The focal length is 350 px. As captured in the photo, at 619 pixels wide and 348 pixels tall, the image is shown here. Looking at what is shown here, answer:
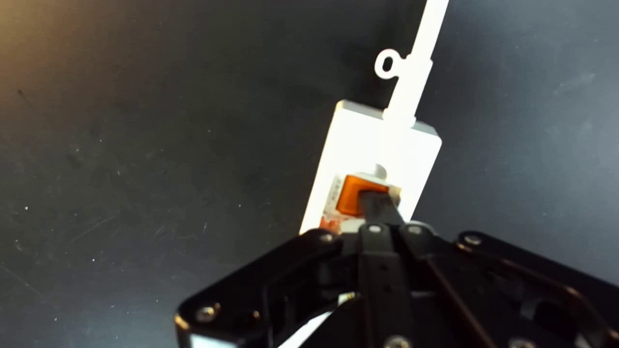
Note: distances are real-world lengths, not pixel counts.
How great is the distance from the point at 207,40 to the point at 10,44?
0.394 feet

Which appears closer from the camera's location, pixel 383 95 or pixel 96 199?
pixel 383 95

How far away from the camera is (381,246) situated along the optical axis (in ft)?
0.381

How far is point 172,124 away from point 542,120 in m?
0.204

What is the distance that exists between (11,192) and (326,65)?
0.231 metres

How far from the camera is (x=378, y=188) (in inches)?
6.57

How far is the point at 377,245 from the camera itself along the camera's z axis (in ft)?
0.387

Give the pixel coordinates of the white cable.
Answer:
(431, 33)

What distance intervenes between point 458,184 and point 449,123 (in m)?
0.036

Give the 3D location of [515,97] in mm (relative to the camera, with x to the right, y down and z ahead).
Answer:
(104, -40, 181)

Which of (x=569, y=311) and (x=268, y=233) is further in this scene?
(x=268, y=233)

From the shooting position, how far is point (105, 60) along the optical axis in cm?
20.4

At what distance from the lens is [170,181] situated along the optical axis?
225mm

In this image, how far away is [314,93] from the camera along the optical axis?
7.66 inches

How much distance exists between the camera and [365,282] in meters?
0.092

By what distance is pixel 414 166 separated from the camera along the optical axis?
0.534 ft

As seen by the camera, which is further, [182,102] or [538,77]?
[182,102]

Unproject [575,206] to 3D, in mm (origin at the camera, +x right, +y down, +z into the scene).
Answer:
(145, 17, 195)
